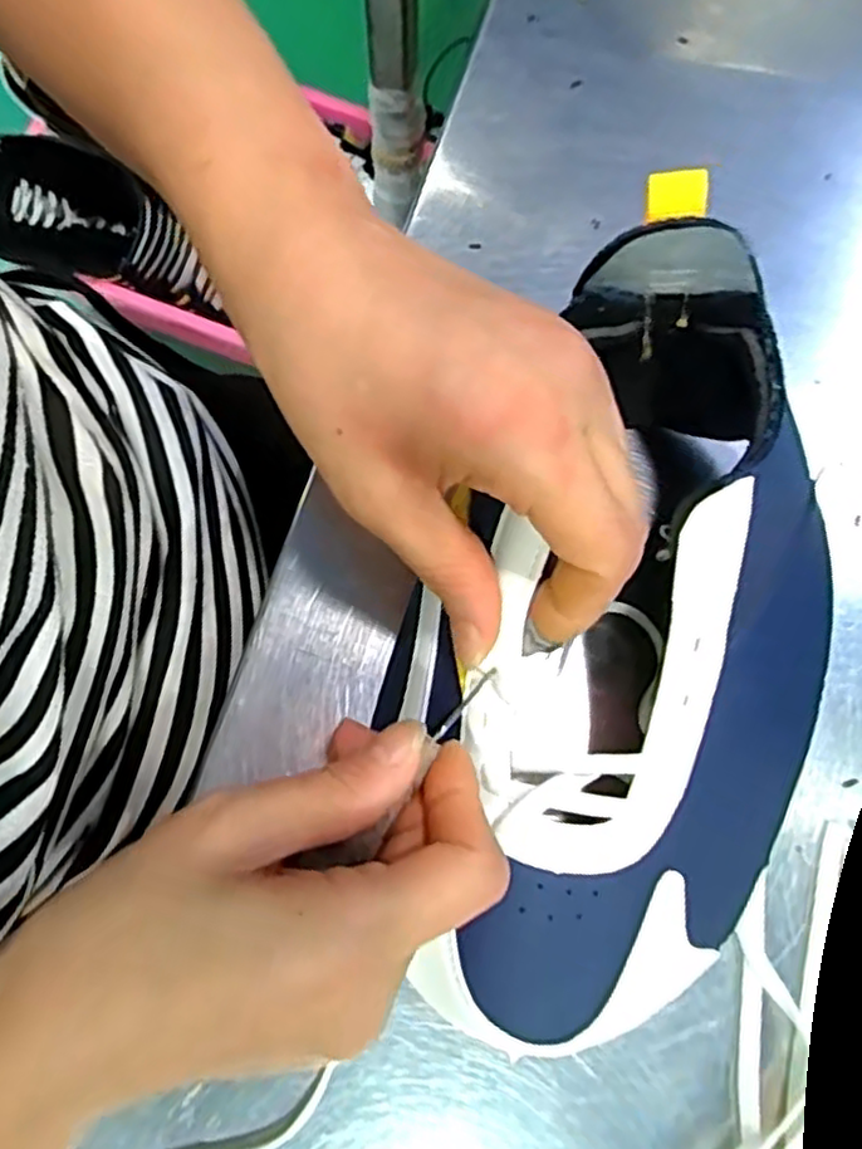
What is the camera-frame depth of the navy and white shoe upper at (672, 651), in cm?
24.5
